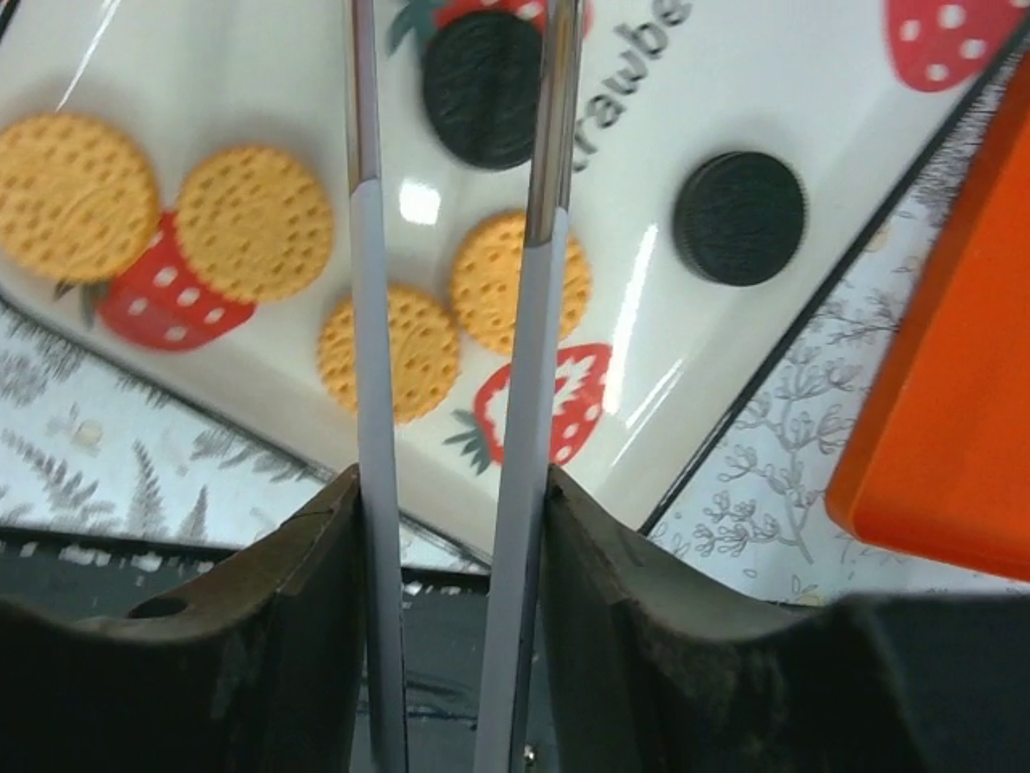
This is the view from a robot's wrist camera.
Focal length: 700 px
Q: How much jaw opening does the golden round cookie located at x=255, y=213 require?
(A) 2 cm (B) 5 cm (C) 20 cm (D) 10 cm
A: B
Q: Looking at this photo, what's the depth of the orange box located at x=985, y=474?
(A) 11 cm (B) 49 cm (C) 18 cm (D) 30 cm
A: D
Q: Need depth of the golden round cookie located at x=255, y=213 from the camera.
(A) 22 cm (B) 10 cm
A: A
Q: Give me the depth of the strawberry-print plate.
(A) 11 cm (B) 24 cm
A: B
